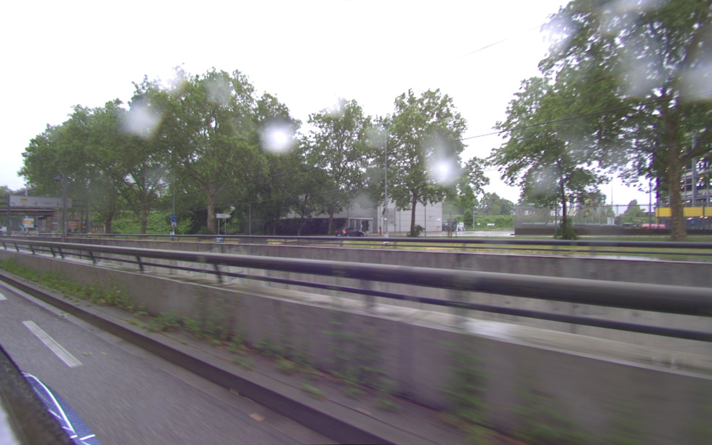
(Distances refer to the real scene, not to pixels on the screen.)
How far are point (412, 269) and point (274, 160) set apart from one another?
31.4 metres

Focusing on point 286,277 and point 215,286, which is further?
point 215,286

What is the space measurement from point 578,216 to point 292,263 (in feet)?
130

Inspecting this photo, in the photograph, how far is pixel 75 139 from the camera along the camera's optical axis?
172ft

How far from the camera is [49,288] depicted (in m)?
8.47

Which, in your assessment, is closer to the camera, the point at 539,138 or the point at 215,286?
the point at 215,286

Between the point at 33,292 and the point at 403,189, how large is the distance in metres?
35.0

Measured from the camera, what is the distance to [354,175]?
54.9 meters

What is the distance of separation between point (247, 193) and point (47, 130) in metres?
34.6

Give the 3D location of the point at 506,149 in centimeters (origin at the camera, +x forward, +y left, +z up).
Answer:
(3468, -1463, 651)

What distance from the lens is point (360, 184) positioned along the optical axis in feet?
161

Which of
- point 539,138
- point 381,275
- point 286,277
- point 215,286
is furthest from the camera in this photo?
point 539,138

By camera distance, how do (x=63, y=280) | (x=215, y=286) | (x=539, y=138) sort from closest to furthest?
(x=63, y=280) < (x=215, y=286) < (x=539, y=138)

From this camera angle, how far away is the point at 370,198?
4398cm

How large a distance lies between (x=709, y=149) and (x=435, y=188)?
802 inches

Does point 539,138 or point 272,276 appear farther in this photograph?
point 539,138

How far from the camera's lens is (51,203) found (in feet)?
224

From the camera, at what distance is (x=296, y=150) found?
54.4 metres

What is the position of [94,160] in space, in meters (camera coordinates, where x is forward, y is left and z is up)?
(51.03, 35.27, 8.21)

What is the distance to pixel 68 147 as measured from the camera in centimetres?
5564

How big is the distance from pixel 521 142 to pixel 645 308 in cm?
2677

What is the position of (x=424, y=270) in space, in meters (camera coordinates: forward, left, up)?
(11.33, -2.27, -1.47)

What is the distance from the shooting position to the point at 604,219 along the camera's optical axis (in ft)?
134
